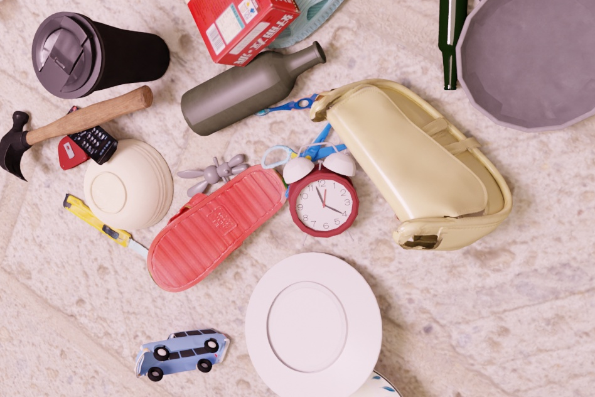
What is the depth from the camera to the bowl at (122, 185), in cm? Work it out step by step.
Edges: (129, 138), (129, 231)
Real span across the view ≈ 14.7 cm
Span in the image = 231 - 138 = 93 px
Focal length ≈ 580 px
Depth = focal length * real span / span in the image = 580 * 14.7 / 93 = 91.7 cm
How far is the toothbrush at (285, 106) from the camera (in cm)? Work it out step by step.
Edges: (255, 114), (318, 95)
Real span across the view ≈ 9.1 cm
Span in the image = sqrt((318 - 255)^2 + (114 - 95)^2) = 66 px
Depth = focal length * real span / span in the image = 580 * 9.1 / 66 = 80.0 cm
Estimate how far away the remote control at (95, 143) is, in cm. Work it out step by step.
Edges: (77, 132), (107, 161)
Real span across the view ≈ 6.6 cm
Span in the image = sqrt((107 - 77)^2 + (161 - 132)^2) = 42 px
Depth = focal length * real span / span in the image = 580 * 6.6 / 42 = 91.1 cm
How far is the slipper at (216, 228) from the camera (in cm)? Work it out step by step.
Edges: (153, 281), (273, 170)
Real span across the view ≈ 24.4 cm
Span in the image = sqrt((273 - 153)^2 + (281 - 170)^2) = 163 px
Depth = focal length * real span / span in the image = 580 * 24.4 / 163 = 86.8 cm
